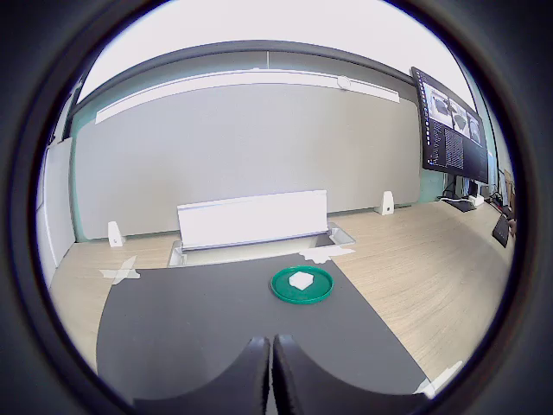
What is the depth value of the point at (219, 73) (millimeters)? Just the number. 388
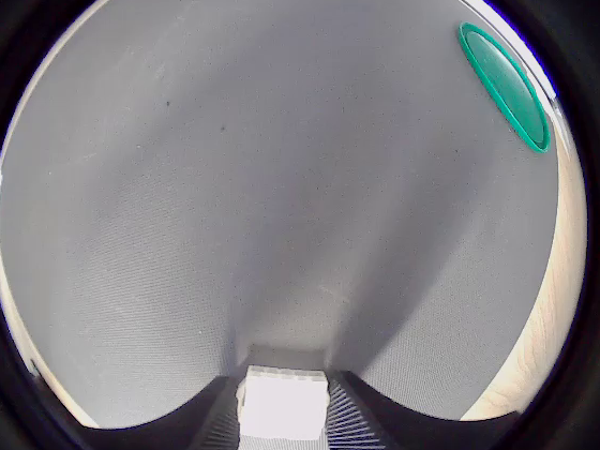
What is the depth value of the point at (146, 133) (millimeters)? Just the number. 80
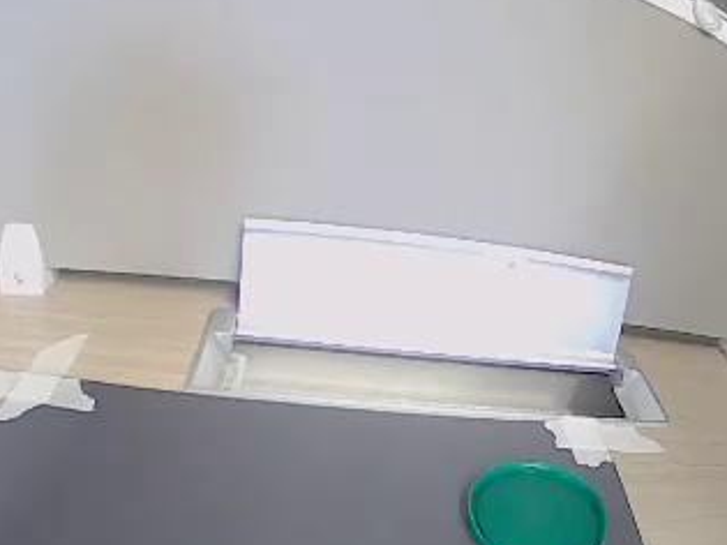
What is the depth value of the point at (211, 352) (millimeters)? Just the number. 445
